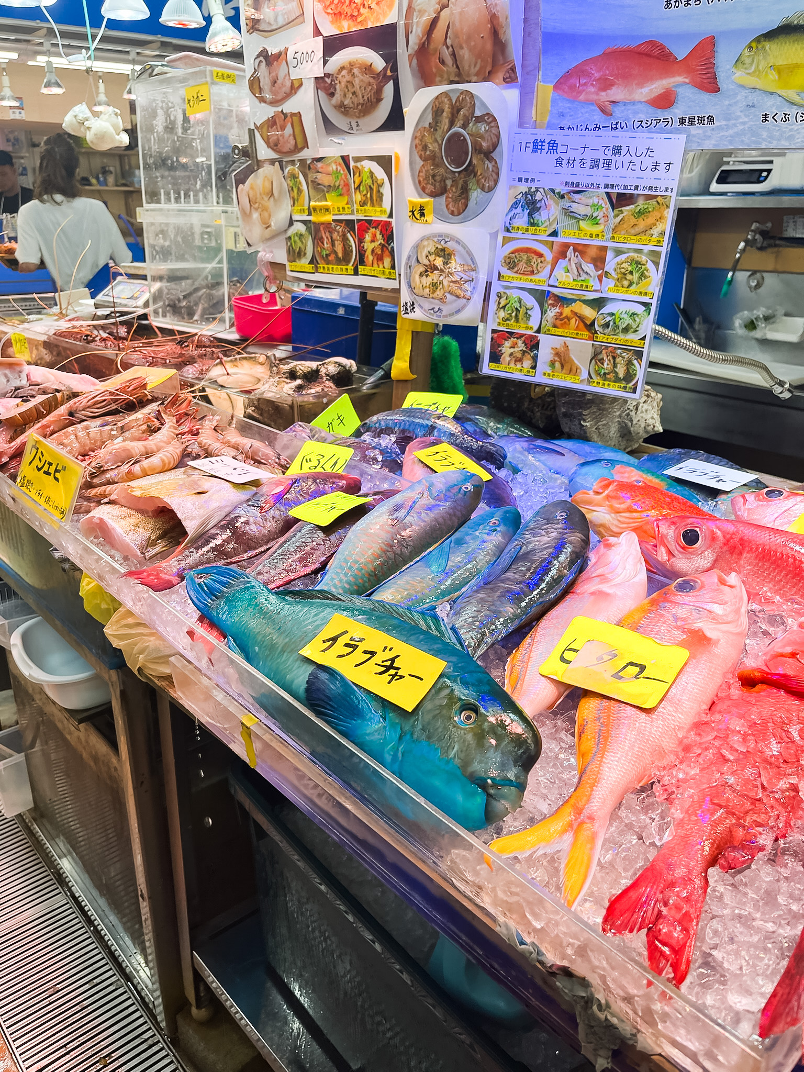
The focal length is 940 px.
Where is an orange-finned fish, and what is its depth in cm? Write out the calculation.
Pixel: (642, 731)
Opposite edges: (565, 899), (732, 573)
Size in the image = √((732 − 565)² + (899 − 573)²) = 366 px
Real size ≈ 32.5 cm
Depth = focal length × real size ÷ size in the image = 940 × 32.5 ÷ 366 = 83.5 cm
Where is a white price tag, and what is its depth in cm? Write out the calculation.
Pixel: (710, 475)
Opposite edges: (665, 470), (755, 478)
Size in the image = √((755 − 665)² + (478 − 470)²) = 90 px
Real size ≈ 12.9 cm
Depth = focal length × real size ÷ size in the image = 940 × 12.9 ÷ 90 = 134.7 cm
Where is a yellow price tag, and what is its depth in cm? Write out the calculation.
Pixel: (614, 661)
Opposite edges: (552, 651), (678, 673)
Size in the image = √((678 − 552)² + (673 − 651)²) = 128 px
Real size ≈ 11.9 cm
Depth = focal length × real size ÷ size in the image = 940 × 11.9 ÷ 128 = 87.4 cm
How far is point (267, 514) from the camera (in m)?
1.23
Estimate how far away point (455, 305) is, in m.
1.63
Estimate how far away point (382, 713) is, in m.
0.83
